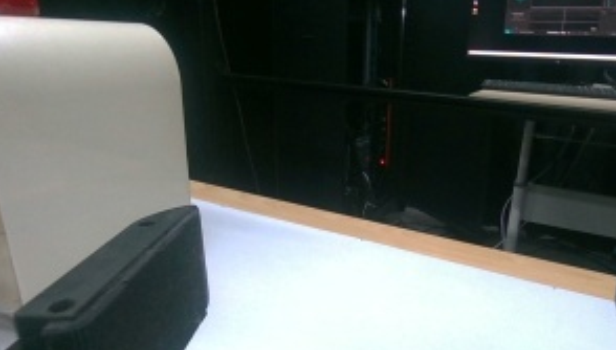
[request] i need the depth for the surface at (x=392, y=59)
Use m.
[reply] 2.24 metres
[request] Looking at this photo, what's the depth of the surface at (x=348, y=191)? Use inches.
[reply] 76 inches
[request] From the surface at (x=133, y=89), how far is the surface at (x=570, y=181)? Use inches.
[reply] 76 inches
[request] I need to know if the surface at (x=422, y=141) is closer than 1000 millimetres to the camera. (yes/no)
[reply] no
